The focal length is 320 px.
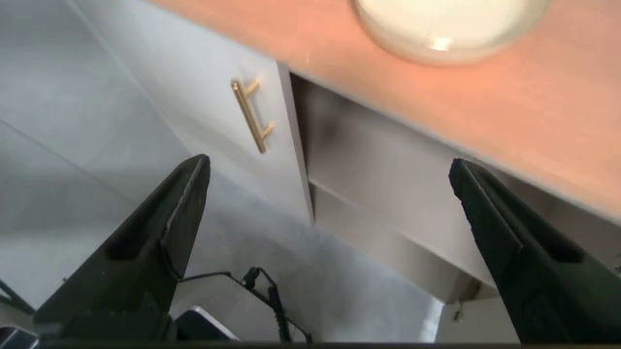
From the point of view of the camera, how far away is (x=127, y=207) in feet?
2.74

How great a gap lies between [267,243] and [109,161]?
1.366ft

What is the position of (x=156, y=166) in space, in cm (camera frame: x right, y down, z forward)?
(-40.6, -1.9, 84.4)

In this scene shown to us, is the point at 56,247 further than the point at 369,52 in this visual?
Yes

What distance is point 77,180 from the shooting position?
26.81 inches

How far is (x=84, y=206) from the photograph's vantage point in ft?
2.38

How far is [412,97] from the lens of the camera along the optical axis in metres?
0.24

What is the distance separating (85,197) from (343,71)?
28.35 inches

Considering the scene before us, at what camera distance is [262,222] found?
2.692 feet

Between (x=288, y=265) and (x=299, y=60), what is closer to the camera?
(x=299, y=60)

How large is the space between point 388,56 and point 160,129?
69.7cm

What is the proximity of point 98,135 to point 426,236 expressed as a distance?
2.240 ft

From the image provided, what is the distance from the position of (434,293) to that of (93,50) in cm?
86.9

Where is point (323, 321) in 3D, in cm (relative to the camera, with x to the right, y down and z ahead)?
(3.6, 34.0, 72.1)

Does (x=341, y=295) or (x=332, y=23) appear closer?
(x=332, y=23)

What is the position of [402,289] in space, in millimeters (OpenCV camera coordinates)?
(220, 272, 735)

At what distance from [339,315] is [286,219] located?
10.33 inches

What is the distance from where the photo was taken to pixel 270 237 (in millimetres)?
805

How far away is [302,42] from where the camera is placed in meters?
0.27

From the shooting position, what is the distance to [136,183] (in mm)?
818

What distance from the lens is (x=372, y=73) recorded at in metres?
0.25
